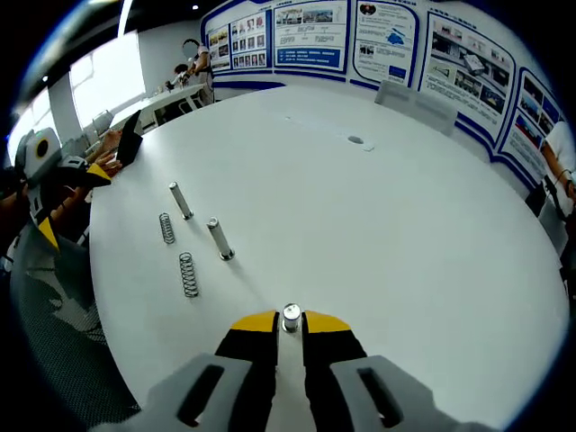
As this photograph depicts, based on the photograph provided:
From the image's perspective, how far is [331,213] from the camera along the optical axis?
25.1cm

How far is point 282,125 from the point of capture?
1.504 ft

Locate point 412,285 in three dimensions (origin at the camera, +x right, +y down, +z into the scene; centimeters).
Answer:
(14.1, 7.4, 18.0)

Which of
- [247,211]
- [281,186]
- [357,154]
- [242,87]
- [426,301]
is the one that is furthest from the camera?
[242,87]

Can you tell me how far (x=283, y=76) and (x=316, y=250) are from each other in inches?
115.56

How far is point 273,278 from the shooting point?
19.1 centimetres

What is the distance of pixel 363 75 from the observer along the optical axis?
1517mm

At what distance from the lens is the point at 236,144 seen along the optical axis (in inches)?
15.22

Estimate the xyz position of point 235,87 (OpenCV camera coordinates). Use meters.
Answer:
(-1.121, -2.693, 2.971)

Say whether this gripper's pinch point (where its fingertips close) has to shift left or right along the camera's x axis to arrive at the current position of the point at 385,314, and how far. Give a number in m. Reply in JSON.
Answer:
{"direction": "right", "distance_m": 0.093}

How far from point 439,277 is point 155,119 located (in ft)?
16.547

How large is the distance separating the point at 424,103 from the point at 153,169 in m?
1.089

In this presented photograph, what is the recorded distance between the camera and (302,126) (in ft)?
1.489

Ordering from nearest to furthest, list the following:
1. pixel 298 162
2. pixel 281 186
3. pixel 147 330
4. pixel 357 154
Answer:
pixel 147 330, pixel 281 186, pixel 298 162, pixel 357 154

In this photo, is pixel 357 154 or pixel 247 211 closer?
pixel 247 211

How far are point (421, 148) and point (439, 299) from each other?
1.487 feet

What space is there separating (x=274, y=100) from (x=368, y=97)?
1.658 m

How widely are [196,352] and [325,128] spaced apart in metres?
0.523

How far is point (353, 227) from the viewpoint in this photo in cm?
23.6

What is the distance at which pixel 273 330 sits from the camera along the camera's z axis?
7.9 centimetres

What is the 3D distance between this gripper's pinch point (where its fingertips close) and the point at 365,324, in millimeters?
85

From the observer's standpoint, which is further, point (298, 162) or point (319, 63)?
point (319, 63)

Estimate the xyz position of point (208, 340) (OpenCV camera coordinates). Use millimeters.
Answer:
(-79, 113, 143)

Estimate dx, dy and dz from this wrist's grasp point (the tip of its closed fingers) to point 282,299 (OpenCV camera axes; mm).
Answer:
(-13, 14, 51)

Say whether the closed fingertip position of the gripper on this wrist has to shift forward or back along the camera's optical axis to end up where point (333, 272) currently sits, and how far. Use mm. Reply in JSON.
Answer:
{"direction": "forward", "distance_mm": 70}

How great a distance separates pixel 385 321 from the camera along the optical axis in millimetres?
156

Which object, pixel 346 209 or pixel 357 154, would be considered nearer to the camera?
pixel 346 209
